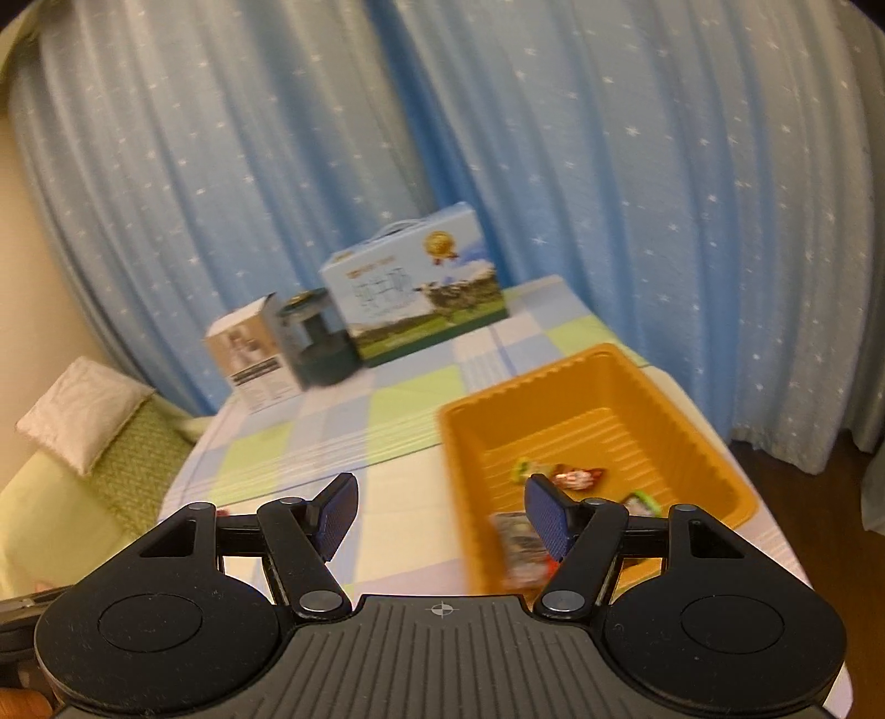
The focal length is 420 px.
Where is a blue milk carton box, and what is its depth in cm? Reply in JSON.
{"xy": [413, 288], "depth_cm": 69.0}
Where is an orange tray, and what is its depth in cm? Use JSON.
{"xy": [585, 410], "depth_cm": 45.9}
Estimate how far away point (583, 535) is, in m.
0.078
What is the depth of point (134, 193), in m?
0.958
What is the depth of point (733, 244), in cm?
74.0
